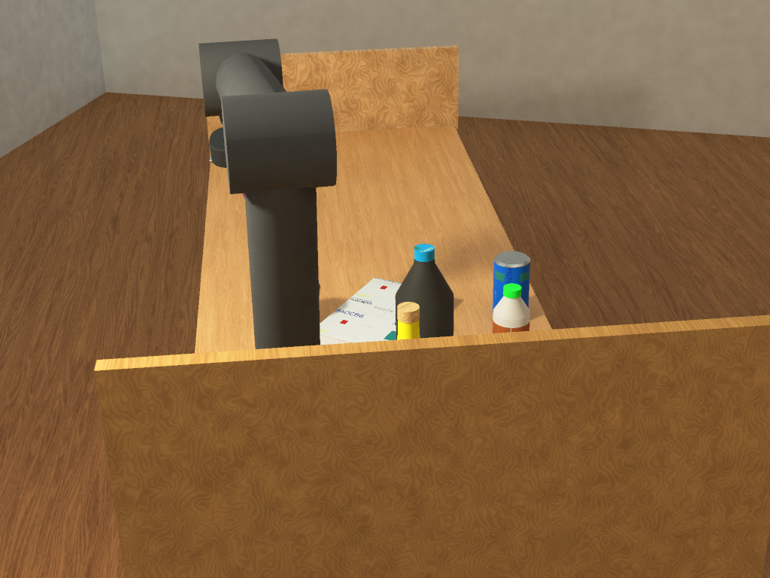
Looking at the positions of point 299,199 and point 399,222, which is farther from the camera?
point 399,222

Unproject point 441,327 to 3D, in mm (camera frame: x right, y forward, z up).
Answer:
(83, 1761, -58)

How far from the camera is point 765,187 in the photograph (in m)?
4.52

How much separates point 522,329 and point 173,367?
1.00m

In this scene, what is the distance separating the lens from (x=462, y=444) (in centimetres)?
115.8

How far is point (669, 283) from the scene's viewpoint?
3.80 m

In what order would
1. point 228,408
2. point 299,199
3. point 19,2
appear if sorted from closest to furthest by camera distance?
point 228,408 < point 299,199 < point 19,2

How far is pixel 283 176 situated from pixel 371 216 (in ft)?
4.53

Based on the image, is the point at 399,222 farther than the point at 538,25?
No

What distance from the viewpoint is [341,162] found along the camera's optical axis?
116.36 inches

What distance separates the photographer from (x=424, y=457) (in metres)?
1.16

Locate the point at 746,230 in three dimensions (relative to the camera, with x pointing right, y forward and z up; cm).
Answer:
(126.8, 415.9, 20.4)

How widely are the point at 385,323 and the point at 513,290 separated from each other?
28.0 centimetres

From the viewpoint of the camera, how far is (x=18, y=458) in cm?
298.8

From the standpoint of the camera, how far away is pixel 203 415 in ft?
3.65

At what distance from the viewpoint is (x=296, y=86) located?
3.10 meters

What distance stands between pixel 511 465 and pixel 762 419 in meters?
0.25

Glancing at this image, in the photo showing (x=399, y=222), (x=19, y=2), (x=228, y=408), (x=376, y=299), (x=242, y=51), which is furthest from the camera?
(x=19, y=2)

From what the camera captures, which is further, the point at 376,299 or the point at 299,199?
the point at 376,299

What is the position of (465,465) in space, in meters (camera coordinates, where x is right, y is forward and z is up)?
(0.080, 1.169, -0.174)

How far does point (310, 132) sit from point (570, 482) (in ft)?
1.48

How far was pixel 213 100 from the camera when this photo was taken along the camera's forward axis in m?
1.72

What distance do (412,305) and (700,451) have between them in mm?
515
